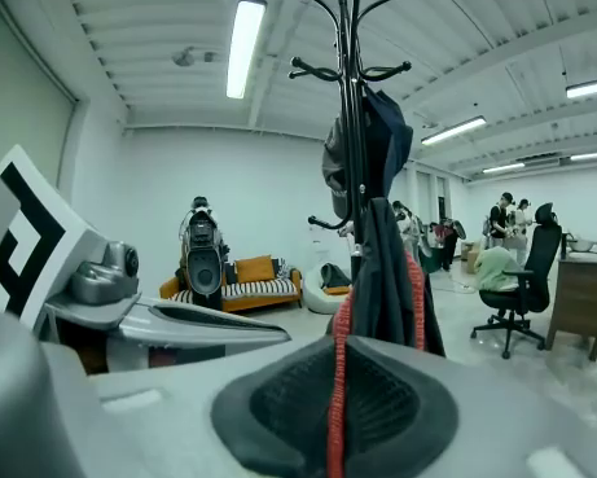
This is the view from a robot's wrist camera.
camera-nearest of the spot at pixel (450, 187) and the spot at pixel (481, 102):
spot at pixel (481, 102)
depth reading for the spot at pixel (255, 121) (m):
2.7
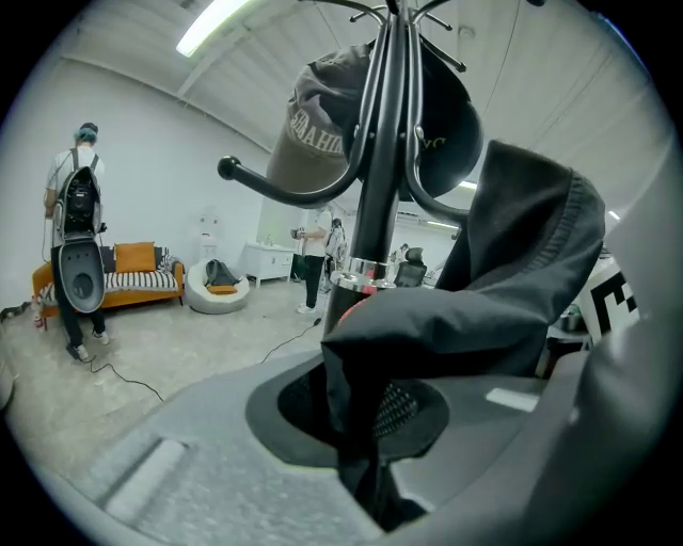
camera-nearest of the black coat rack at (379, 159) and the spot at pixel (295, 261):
black coat rack at (379, 159)
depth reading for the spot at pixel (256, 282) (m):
2.8
